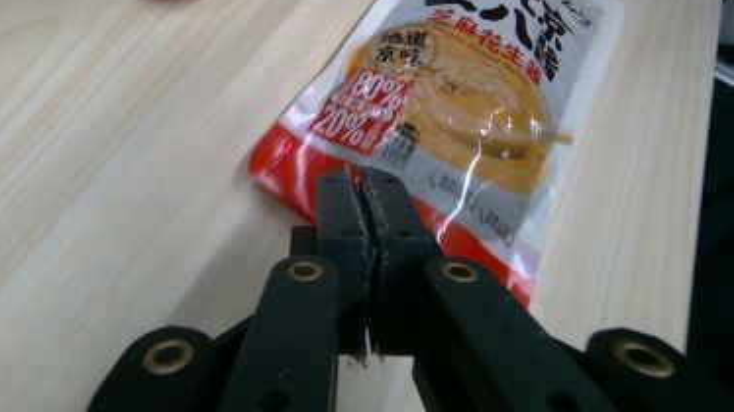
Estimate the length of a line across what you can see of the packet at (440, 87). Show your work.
Actual span: about 9.4 cm
Opposite edges: (342, 48), (572, 140)
Span in pixels = sqrt((572 - 342)^2 + (140 - 48)^2) = 248 px
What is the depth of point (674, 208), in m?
0.157
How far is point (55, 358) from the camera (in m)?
0.109
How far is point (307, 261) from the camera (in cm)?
7.0
